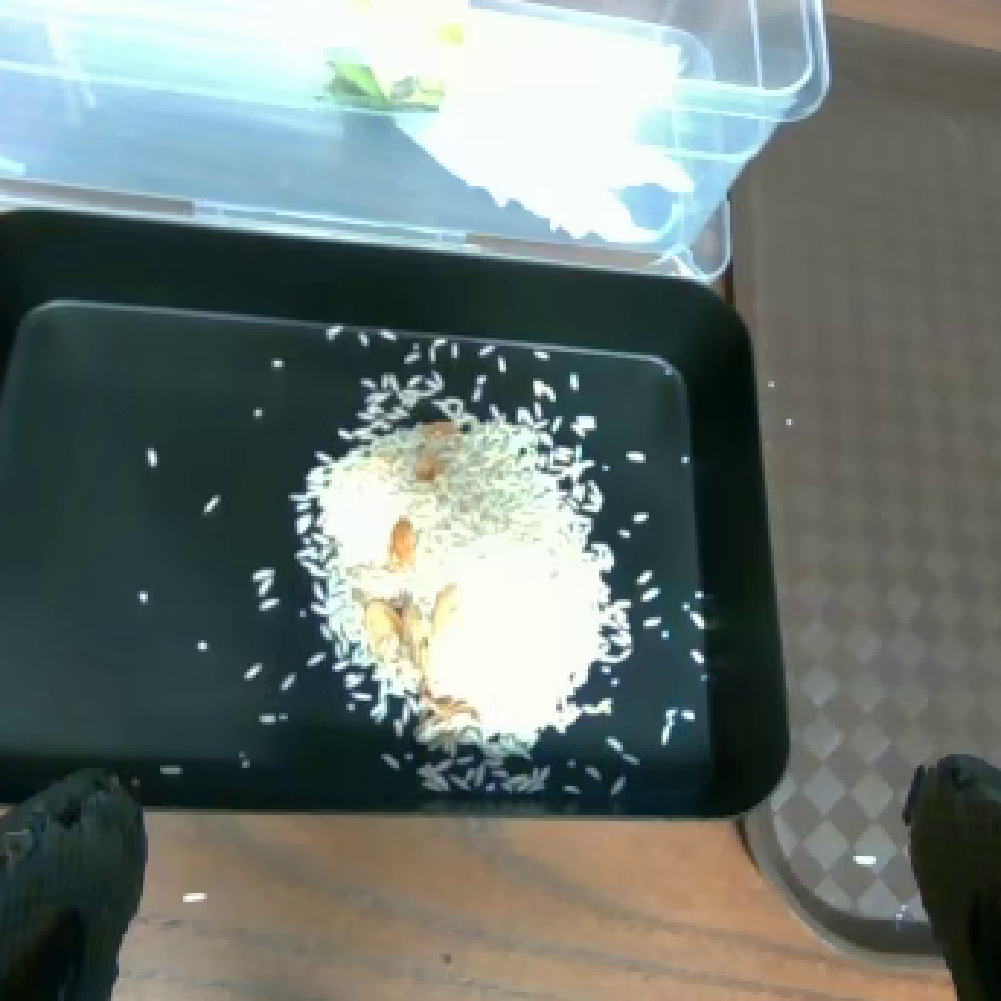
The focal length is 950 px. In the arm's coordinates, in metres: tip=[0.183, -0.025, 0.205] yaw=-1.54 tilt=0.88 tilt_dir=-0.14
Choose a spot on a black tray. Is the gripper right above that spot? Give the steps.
Black tray: at (21, 676)
Where the gripper would land: (373, 861)
Offset right in the picture ≈ -0.111 m
Offset up in the picture ≈ 0.051 m
Picture right, in the arm's axes = (cos(yaw), sin(yaw)) = (cos(-1.54), sin(-1.54)) = (0.031, -1.000)
Picture up, in the arm's axes = (-sin(yaw), cos(yaw)) = (1.000, 0.031)
Move = offset right × picture right + offset up × picture up = -0.111 × (0.031, -1.000) + 0.051 × (1.000, 0.031) = (0.048, 0.113) m
New position = tip + move = (0.183, -0.025) + (0.048, 0.113) = (0.231, 0.088) m
Distance to move = √(0.048² + 0.113²) = 0.123 m
Lined up (within 0.02 m)? 0.123 ≥ 0.02, so no
